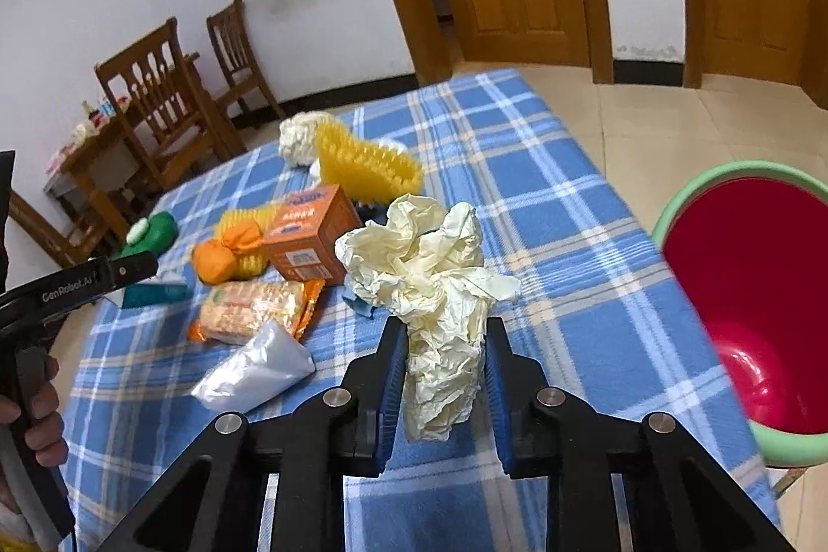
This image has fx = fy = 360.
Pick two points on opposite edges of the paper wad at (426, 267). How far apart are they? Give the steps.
Physical size ≈ 7.4 cm
Endpoints: (399, 197), (476, 394)
Apparent size = √((476 − 399)² + (394 − 197)²) = 212 px
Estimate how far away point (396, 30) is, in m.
1.614
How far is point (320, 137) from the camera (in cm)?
21.0
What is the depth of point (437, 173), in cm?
28.0
